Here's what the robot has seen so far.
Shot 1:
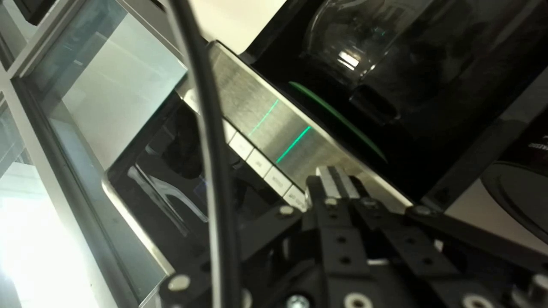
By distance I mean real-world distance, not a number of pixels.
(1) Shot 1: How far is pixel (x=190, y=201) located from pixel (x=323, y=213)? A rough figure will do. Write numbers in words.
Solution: one hundred nine millimetres
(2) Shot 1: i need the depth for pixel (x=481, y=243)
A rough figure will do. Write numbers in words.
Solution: one hundred six millimetres
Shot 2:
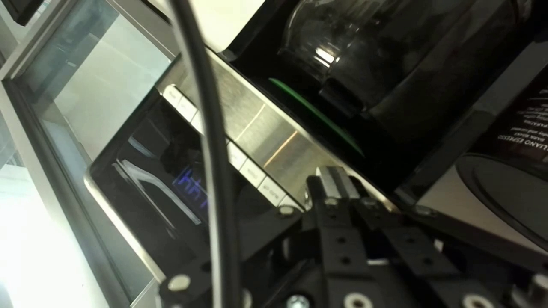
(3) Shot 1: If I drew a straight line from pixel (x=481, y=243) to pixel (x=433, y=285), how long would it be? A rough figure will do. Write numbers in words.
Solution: forty millimetres
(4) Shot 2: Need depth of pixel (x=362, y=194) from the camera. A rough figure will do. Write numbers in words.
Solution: one hundred fifty-one millimetres
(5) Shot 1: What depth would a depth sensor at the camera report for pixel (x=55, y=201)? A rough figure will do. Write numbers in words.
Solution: seven hundred sixty-seven millimetres
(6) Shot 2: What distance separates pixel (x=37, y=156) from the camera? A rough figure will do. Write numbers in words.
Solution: eight hundred thirty-four millimetres
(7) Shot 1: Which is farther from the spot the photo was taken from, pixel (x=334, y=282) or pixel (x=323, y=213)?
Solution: pixel (x=323, y=213)
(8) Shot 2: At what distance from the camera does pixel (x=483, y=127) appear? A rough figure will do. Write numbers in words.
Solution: two hundred one millimetres
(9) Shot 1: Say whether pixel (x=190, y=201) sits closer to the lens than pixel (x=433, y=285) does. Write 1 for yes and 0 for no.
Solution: 0
